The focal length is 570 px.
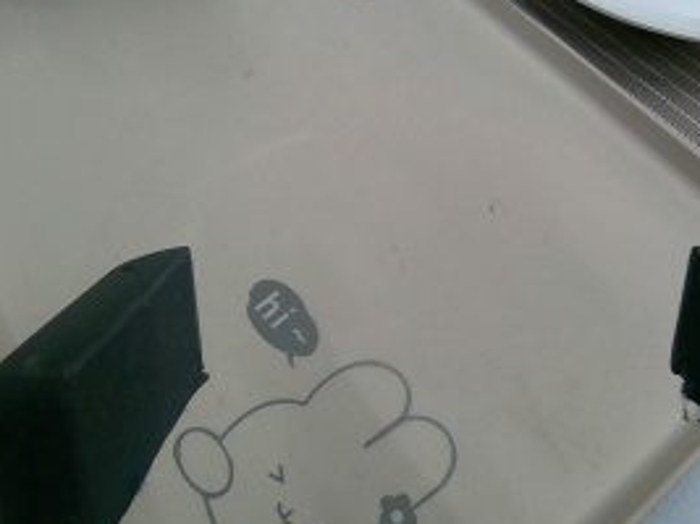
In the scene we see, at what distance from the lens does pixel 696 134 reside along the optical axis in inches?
10.08

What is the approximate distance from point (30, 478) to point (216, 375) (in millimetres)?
122

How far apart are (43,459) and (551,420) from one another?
15.6cm

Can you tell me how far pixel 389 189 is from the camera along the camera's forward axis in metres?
0.228

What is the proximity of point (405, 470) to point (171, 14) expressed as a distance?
23.4 centimetres

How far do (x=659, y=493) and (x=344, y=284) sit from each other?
11.9 centimetres

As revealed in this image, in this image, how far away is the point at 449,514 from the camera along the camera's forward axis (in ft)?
0.550

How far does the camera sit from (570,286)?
0.208 m

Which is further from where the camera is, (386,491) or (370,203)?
(370,203)

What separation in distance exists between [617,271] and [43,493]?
0.659 feet

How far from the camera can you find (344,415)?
182 millimetres

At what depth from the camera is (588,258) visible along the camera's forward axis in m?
0.215

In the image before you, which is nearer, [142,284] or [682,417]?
[142,284]

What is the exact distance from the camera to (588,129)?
0.249 meters

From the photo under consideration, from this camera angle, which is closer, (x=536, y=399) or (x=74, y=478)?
(x=74, y=478)

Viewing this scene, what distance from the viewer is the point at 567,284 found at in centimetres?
20.9

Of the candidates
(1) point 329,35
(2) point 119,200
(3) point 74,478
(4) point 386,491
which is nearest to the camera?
(3) point 74,478

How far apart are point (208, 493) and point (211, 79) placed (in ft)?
0.566

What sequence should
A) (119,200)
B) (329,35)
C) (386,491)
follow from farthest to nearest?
(329,35) > (119,200) > (386,491)

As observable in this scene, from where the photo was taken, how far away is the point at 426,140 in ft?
0.794

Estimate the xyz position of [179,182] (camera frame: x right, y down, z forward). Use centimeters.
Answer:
(-6.6, -3.1, 22.5)

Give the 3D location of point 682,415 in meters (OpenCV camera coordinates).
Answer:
(0.111, 0.051, 0.184)

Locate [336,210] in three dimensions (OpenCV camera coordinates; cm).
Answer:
(-0.5, -2.0, 22.1)
